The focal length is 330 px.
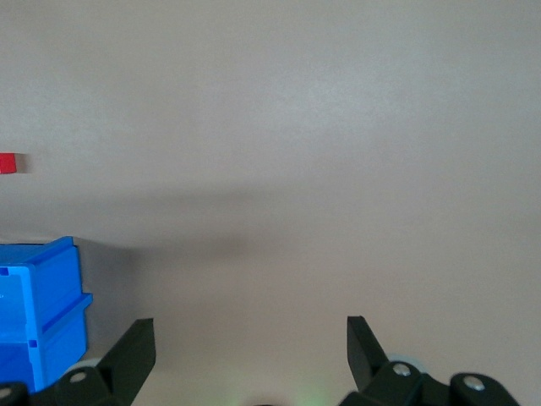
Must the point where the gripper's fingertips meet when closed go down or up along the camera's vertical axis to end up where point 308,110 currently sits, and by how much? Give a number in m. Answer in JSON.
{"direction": "up", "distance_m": 0.220}

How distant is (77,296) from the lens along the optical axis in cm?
61.1

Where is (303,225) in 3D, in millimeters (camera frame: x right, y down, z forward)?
(55, 38, 597)

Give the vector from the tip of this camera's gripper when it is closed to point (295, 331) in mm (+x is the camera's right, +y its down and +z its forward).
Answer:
(55, 188, 474)

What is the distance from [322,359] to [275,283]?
0.611 ft

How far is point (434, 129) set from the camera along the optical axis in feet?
1.832

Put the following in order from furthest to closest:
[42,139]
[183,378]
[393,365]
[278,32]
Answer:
[183,378] > [42,139] > [278,32] > [393,365]

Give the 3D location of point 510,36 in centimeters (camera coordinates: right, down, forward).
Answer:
(38.5, -27.2, 52.7)

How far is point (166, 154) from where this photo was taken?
57.8cm

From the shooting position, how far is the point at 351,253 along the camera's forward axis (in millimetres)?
605

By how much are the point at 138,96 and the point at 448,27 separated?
1.731ft

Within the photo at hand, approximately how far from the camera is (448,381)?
2.138ft

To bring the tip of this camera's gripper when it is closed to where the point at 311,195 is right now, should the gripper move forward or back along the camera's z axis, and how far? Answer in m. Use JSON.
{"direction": "forward", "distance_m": 0.422}

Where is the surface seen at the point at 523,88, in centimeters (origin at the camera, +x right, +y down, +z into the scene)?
(42.0, -19.4, 54.2)

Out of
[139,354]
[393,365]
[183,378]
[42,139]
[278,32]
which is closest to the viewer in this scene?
[393,365]

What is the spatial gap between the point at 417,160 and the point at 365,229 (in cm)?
15.1

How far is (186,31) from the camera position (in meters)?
0.537

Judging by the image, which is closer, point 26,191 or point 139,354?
point 139,354

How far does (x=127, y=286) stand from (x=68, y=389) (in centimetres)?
58.3

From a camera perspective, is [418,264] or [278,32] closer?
[278,32]

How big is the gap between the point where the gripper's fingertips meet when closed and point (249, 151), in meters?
0.438

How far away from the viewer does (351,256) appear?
1.989 feet

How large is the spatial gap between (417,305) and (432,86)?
1.309ft

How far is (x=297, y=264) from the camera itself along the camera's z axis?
0.611 metres

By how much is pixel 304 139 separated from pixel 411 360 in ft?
1.585

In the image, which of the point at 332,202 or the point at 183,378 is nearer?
the point at 332,202

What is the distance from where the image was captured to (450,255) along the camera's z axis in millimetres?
601
